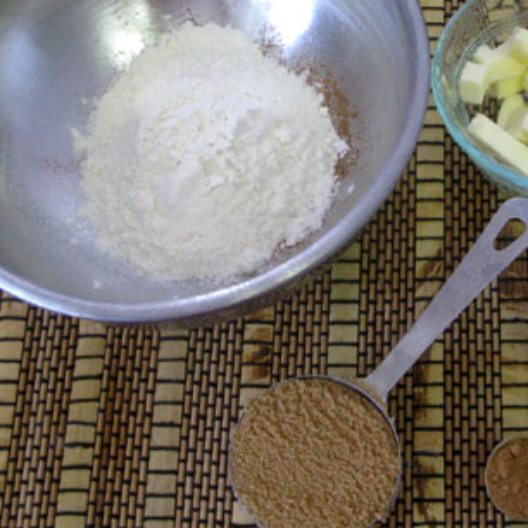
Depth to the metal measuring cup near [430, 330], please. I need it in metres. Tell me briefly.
Roughly 0.497m.
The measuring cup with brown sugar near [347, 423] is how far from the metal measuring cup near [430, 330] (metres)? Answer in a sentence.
My estimate is 0.046m.
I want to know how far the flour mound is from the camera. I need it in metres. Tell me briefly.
Depth: 0.502m.
